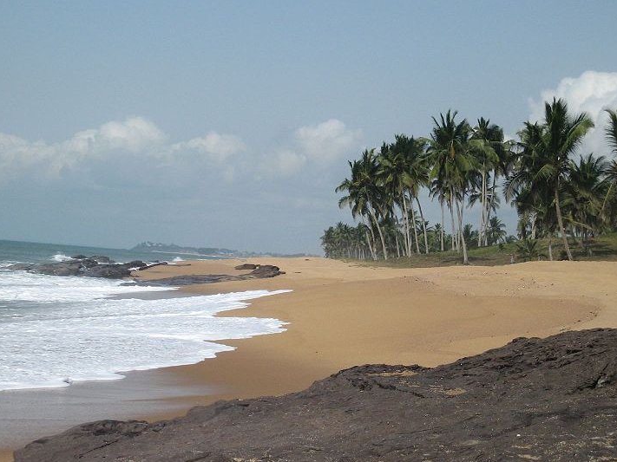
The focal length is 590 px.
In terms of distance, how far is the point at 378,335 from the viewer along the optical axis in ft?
41.1

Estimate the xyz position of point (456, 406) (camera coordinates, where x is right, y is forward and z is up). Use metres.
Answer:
(1.22, 4.84, -1.44)

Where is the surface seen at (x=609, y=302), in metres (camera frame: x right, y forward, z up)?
(7.12, 13.95, -1.70)

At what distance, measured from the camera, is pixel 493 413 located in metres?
4.38

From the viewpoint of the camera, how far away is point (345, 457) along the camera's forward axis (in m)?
3.86

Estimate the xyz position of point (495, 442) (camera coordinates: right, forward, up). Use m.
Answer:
(1.16, 3.68, -1.32)

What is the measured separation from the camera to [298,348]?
11761 mm

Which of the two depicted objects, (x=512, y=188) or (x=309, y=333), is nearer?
(x=309, y=333)

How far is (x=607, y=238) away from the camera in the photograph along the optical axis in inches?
1818

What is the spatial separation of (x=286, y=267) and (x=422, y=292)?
31836 mm

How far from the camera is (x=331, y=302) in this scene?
17852 millimetres

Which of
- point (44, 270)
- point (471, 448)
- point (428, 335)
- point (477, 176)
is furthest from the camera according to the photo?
point (477, 176)

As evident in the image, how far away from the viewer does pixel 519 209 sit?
3864 cm

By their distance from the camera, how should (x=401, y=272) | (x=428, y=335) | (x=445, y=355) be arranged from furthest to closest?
(x=401, y=272)
(x=428, y=335)
(x=445, y=355)

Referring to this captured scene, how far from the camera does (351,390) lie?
5913 mm

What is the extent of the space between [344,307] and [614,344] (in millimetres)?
11303

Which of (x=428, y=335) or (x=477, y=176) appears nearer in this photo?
(x=428, y=335)

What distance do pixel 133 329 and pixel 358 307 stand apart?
5.98 meters

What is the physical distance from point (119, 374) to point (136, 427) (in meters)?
4.09

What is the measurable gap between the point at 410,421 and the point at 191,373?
5.85m

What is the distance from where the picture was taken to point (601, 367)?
16.1 ft

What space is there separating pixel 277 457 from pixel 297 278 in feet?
96.9

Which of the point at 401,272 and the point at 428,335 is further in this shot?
the point at 401,272
